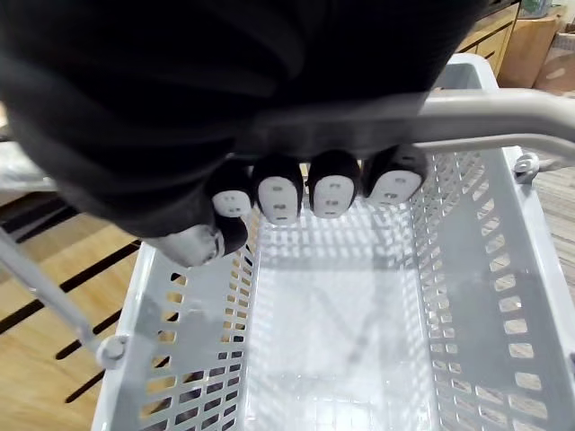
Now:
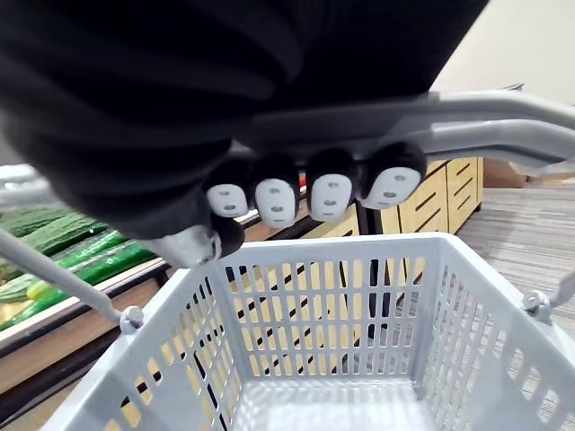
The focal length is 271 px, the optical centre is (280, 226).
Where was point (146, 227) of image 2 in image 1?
on the gripper
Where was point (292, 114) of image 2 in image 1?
on the gripper
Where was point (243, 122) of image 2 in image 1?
on the gripper
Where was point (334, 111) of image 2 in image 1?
on the gripper
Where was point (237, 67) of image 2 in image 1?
on the gripper
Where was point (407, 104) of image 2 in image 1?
on the gripper
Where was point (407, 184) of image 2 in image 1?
on the gripper
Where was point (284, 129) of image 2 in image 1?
on the gripper
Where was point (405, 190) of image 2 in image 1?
on the gripper
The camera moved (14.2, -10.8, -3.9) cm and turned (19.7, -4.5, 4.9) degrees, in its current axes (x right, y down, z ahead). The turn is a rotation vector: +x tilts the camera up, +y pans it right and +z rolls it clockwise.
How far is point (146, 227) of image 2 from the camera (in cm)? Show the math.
Match in image 1: it moves with the camera, so can't triangulate
Estimated depth ~ 7.1 cm
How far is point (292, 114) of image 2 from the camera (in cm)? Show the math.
Match in image 1: it moves with the camera, so can't triangulate
Estimated depth ~ 7.1 cm
